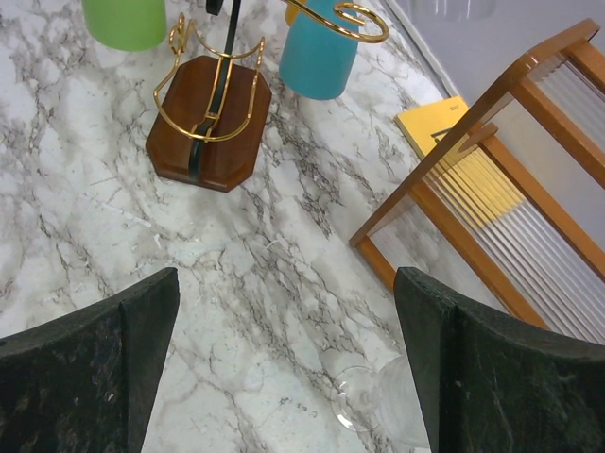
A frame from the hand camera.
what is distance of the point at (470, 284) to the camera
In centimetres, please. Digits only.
51.3
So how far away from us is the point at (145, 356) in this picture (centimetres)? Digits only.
11.5
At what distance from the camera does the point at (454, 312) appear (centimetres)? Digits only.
9.6
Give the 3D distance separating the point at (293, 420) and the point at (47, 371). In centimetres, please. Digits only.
36.5
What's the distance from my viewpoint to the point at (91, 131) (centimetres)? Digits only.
46.6
